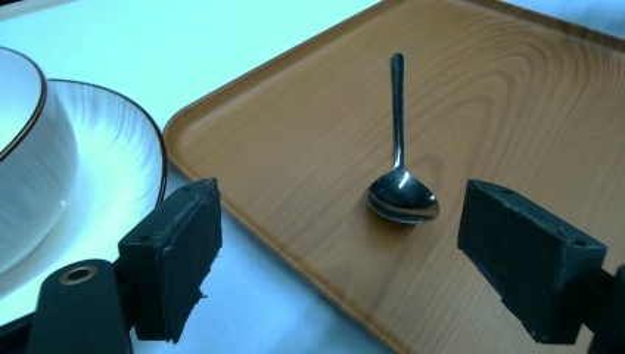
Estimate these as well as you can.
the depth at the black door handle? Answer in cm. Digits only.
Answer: black door handle not visible
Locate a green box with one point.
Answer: no green box in view
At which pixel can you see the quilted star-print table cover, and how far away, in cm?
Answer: not in frame
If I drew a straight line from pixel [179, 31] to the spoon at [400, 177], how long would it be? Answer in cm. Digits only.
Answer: 26.1
